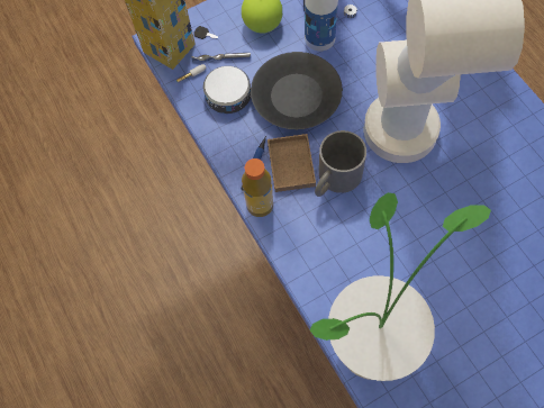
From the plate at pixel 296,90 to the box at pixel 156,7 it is 0.29 meters.
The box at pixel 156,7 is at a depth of 1.09 meters.
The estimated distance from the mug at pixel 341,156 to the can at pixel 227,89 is 0.24 meters.
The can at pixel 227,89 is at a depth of 1.18 meters.
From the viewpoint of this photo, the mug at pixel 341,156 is 1.15 meters away.
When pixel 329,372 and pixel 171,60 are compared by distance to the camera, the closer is pixel 171,60.
